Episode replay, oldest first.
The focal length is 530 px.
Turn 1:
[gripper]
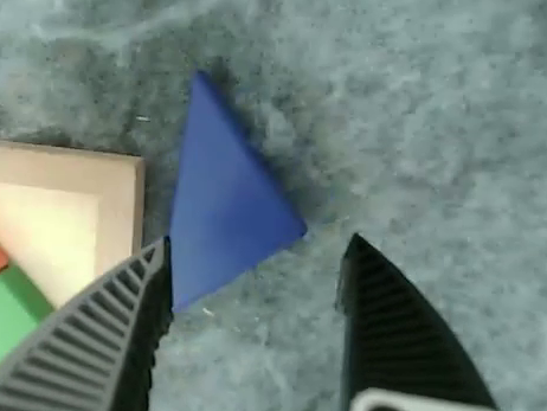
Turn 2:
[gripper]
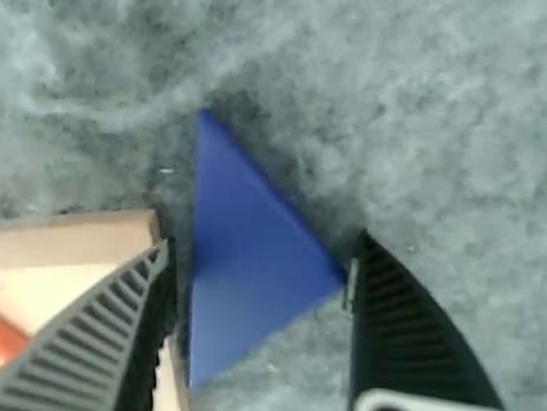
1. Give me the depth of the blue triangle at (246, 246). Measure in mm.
116 millimeters
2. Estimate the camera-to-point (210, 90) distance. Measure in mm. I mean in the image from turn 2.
105 millimeters
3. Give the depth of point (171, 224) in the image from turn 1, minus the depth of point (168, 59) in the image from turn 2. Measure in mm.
43 millimeters
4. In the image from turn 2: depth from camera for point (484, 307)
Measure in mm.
120 millimeters
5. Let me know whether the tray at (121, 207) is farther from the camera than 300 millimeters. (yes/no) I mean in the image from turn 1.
no
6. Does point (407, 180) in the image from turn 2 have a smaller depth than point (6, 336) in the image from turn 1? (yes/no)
yes
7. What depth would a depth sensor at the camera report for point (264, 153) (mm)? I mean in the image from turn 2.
110 millimeters
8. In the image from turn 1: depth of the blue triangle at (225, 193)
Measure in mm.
141 millimeters
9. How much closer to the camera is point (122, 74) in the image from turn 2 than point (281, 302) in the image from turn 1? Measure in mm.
48 millimeters
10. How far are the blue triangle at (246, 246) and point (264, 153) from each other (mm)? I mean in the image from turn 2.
21 millimeters
